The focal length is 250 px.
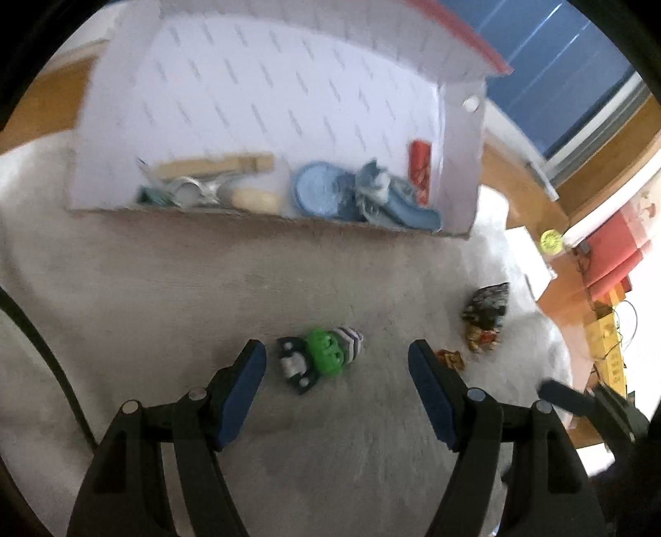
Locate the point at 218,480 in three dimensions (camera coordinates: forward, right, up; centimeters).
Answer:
(4.2, -2.8, -5.0)

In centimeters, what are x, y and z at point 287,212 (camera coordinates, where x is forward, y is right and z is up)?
(15.9, -3.1, 4.1)

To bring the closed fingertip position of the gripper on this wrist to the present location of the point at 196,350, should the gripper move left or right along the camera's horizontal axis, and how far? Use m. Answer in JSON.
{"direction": "left", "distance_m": 0.065}

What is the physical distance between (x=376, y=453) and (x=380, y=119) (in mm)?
226

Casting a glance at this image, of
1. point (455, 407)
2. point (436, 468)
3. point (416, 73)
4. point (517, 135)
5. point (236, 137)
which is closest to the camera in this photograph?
point (455, 407)

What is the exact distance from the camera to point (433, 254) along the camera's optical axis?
205mm

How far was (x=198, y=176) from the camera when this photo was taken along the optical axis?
127mm

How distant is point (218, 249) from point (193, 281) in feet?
0.077

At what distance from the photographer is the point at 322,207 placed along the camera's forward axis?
16.0 centimetres

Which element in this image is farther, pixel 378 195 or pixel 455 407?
pixel 378 195

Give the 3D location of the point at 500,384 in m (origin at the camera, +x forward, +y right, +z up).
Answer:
(0.161, 0.134, -0.088)

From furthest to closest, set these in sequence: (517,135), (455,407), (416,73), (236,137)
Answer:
(517,135), (416,73), (236,137), (455,407)

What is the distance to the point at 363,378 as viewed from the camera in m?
0.132

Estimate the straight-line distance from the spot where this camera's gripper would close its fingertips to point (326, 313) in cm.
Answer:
1.8

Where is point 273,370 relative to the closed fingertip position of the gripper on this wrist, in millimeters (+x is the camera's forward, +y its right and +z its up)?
(-16, -30, -11)

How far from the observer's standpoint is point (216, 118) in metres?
0.125

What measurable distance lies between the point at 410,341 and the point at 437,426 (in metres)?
0.087

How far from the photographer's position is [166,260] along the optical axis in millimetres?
113

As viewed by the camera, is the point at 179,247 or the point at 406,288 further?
the point at 406,288

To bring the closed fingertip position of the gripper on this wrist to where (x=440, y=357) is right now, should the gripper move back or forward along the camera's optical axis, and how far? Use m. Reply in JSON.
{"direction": "forward", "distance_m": 0.023}

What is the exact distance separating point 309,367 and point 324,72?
19.7cm

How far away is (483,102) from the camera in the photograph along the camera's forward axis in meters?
0.154

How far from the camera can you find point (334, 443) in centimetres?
10.2

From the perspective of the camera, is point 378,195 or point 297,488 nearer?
point 297,488

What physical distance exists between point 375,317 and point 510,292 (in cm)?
21.0

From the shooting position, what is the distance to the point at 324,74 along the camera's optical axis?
0.472 ft

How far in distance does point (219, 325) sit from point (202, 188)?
3.11 inches
